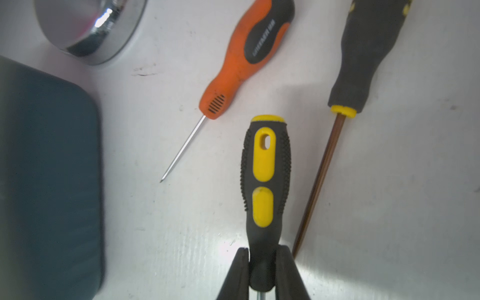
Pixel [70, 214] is 3.4 centimeters above the table.
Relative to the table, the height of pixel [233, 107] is 0.0 centimeters.
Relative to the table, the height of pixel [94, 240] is 1.7 centimeters.
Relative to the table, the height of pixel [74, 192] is 3.2 centimeters.
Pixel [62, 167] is 3.9 centimeters above the table.
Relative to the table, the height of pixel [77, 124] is 2.8 centimeters.
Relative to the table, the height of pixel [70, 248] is 3.4 centimeters.
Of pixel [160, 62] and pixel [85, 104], pixel [160, 62] is lower.
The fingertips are 2.3 centimeters off the table.
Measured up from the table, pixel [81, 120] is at 2.5 centimeters.
